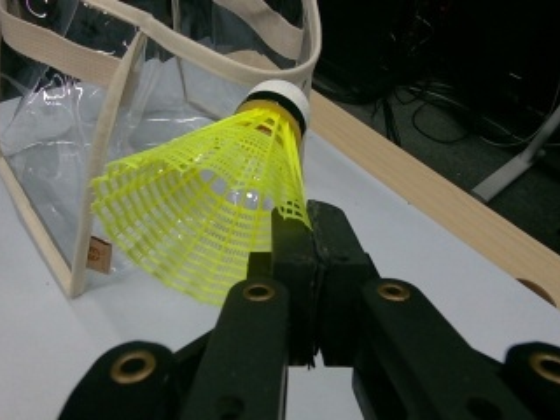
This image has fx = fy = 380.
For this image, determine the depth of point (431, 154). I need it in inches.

59.3

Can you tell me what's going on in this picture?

A dark robotic gripper holds a bright yellow shuttlecock by its skirt above a white table, next to a clear bag with beige trim.

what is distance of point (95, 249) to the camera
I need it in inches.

11.1

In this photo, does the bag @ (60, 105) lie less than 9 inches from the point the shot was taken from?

Nope

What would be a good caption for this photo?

A gripper picks up a neon yellow shuttlecock beside a see-through bag.

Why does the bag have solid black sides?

The bag's sides are actually clear, with beige fabric trim.

